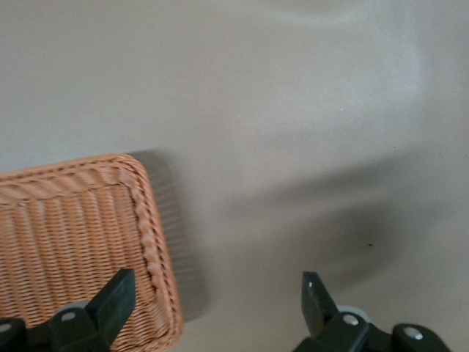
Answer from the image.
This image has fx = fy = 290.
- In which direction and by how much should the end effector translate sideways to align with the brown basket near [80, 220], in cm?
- Roughly 19.4 cm to the left.
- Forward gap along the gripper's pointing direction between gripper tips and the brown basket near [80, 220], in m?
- About 0.204 m.
